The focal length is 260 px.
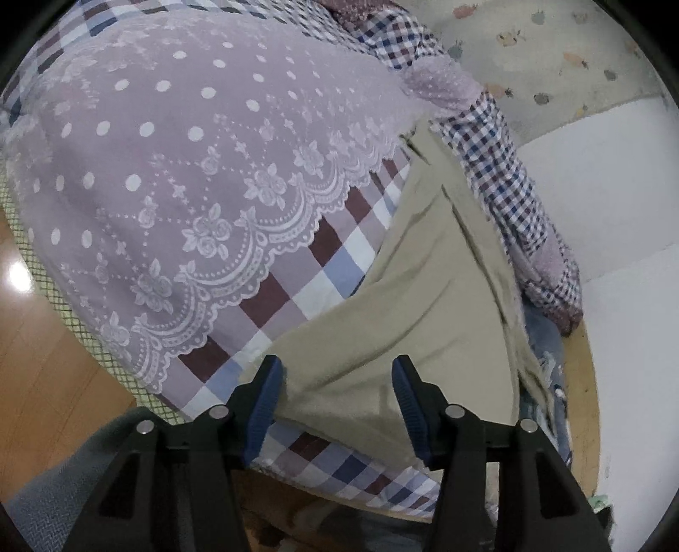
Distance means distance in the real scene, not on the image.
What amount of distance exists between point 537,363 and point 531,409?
135mm

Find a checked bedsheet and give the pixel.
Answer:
(335,271)

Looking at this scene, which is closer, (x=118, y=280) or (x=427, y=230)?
(x=118, y=280)

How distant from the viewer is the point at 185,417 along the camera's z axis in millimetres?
130

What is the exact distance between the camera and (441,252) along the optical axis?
0.26 m

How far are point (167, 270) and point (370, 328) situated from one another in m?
0.13

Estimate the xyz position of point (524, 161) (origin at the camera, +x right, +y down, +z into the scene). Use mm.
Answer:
(1031, -724, 1001)

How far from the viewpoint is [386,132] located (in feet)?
0.82

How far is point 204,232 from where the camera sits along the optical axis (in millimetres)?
119

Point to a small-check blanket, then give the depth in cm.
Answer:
(501, 169), 72.8 cm

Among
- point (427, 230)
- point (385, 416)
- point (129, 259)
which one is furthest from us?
point (427, 230)

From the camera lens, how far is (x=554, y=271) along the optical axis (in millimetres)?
884

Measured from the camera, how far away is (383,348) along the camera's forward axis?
0.580 ft

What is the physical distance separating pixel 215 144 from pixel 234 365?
12.5 centimetres

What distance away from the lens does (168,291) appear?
0.11 metres

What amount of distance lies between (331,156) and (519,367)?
2.283ft

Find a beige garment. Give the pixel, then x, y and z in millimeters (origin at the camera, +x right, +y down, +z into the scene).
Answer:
[424,305], at (77, 9, 215)

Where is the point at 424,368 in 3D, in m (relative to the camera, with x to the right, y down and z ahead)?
(0.076, 0.061, 0.205)

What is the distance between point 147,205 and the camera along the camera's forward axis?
0.330 feet

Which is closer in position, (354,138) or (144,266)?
(144,266)

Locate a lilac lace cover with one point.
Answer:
(182, 169)
